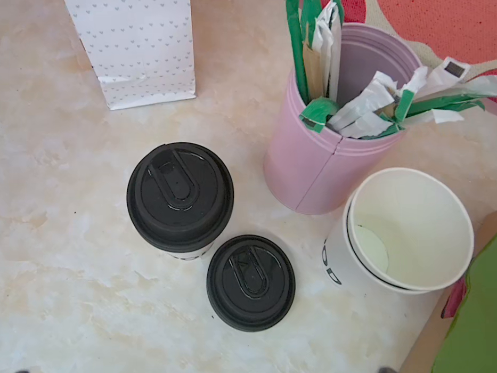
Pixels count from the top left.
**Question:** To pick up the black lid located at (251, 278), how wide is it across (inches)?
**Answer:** 3

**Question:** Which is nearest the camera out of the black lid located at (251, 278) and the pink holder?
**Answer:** pink holder

